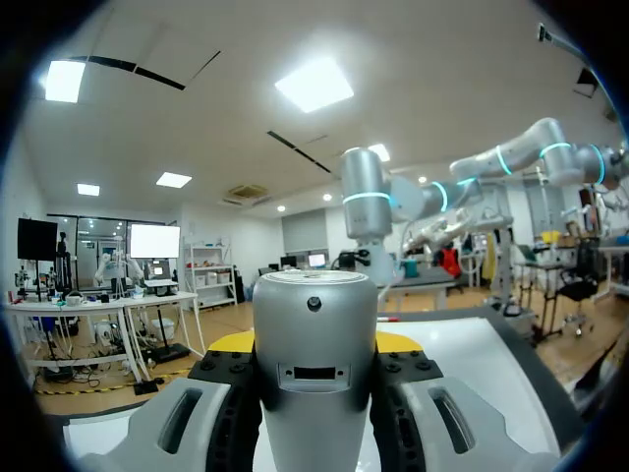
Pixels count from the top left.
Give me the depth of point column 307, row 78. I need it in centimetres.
Along the camera's viewing axis, point column 307, row 78 is 142.7 cm out.
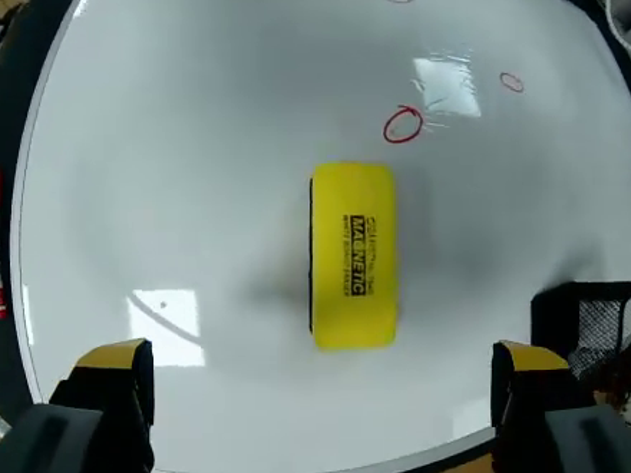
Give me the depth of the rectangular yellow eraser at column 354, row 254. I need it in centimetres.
Along the camera's viewing axis, the rectangular yellow eraser at column 354, row 254 is 16.9 cm out.
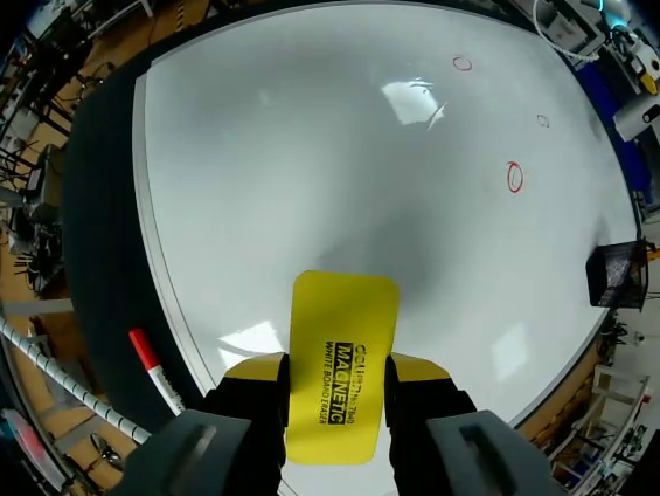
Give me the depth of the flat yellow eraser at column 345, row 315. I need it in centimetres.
Along the camera's viewing axis, the flat yellow eraser at column 345, row 315 is 10.0 cm out.
